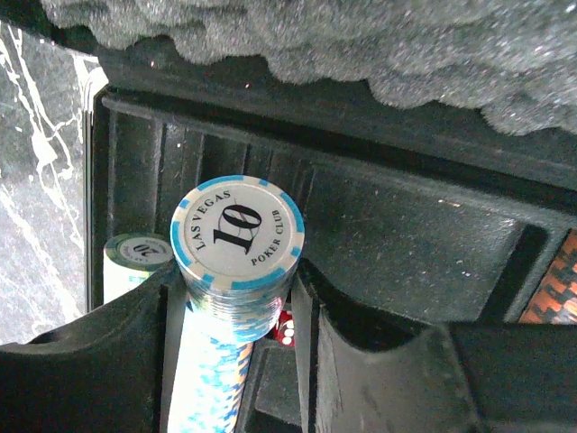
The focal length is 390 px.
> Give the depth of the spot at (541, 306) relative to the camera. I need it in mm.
155 millimetres
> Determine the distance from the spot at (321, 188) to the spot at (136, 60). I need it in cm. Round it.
9 centimetres
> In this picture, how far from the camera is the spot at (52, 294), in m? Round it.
0.26 metres
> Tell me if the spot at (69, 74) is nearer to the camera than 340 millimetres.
Yes
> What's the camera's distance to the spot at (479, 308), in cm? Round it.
19 centimetres
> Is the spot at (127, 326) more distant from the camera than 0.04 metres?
Yes
